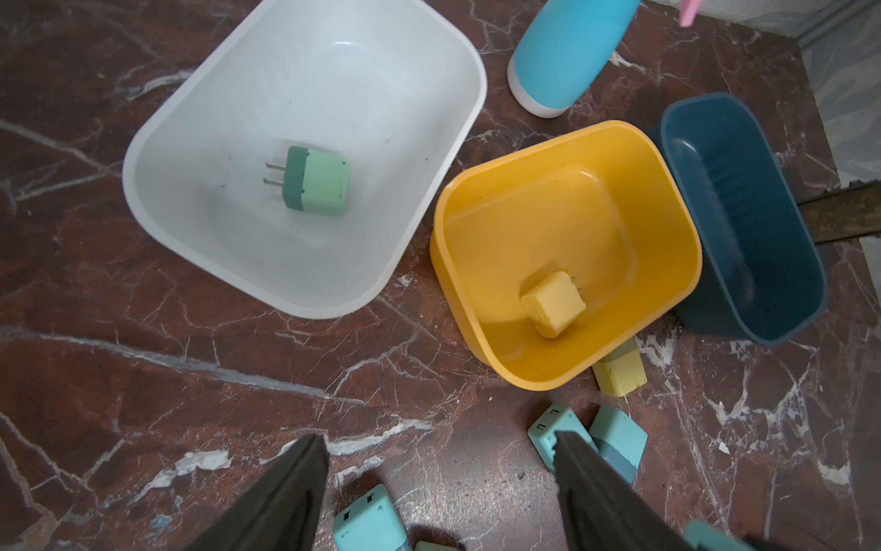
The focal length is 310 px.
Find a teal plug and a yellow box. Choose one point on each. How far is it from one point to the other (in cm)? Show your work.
Teal plug: pixel (313, 186), depth ≈ 23.3 cm
Yellow box: pixel (619, 372), depth ≈ 28.6 cm
Difference across the image ≈ 30.0 cm
Depth difference = 28.6 − 23.3 = 5.3 cm
Total distance = √(difference across the image² + depth difference²) = √(30.0² + 5.3²) = 30.5 cm
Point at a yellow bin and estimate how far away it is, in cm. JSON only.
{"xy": [576, 205], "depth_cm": 33.4}
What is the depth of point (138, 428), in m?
0.20
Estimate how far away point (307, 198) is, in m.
0.23
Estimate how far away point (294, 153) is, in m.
0.23
